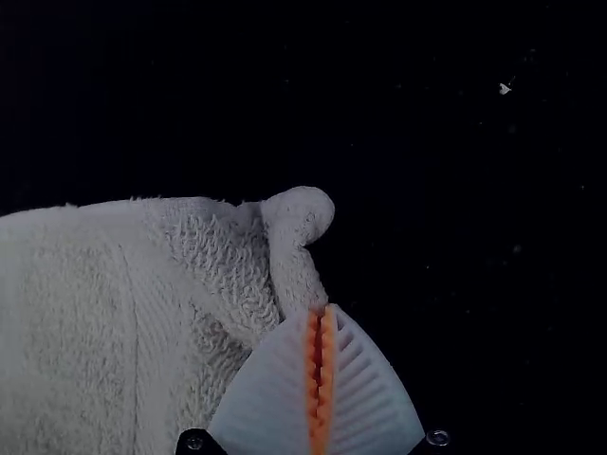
(1) Estimate the camera's range to the point at <28, 187>. I need it in m.
Solution: 0.172 m
